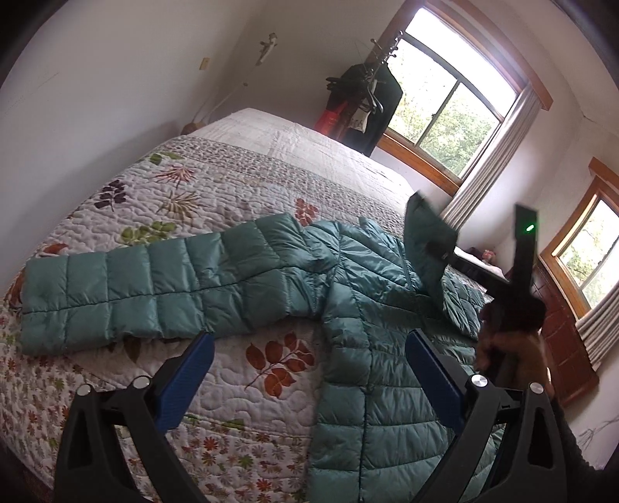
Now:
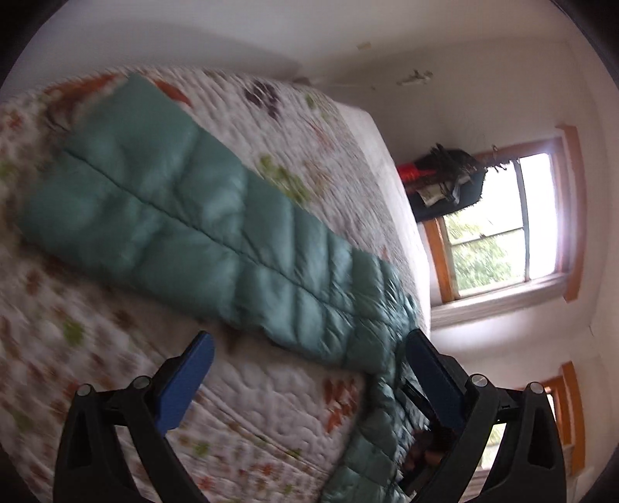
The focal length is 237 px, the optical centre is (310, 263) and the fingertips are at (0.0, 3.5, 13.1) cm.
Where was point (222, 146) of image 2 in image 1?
[83, 254]
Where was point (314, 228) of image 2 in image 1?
[168, 248]
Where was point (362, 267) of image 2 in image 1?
[234, 240]
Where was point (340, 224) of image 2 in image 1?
[219, 221]
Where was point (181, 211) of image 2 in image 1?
[74, 302]
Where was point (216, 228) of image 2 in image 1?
[93, 297]
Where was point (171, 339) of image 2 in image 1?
[99, 367]
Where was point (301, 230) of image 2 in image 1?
[154, 257]
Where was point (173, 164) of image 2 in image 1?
[61, 284]
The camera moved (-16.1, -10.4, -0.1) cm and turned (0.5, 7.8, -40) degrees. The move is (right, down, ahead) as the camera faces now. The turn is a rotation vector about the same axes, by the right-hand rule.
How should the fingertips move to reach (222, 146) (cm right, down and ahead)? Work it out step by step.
Same point in image 1: (83, 254)
Lens distortion: too large to triangulate
Estimated depth ≈ 15.4 cm
Right of the camera ≈ -6.6 cm
Down from the camera ≈ -8.8 cm
Offset = (right, down, depth) − fingertips = (-6.6, -8.8, 15.4) − (0.0, 3.5, 13.1) = (-6.6, -12.3, 2.3) cm
Between the fingers? no
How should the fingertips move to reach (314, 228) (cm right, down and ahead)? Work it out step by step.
Same point in image 1: (168, 248)
Lens distortion: too large to triangulate
Estimated depth ≈ 24.1 cm
Right of the camera = (x − centre x) × depth ÷ focal length = (314 − 310) × 24.1 ÷ 237 = 0.4 cm
Down from the camera = (y − centre y) × depth ÷ focal length = (228 − 263) × 24.1 ÷ 237 = -3.6 cm
Offset = (right, down, depth) − fingertips = (0.4, -3.6, 24.1) − (0.0, 3.5, 13.1) = (0.4, -7.1, 11.0) cm
Between the fingers? no
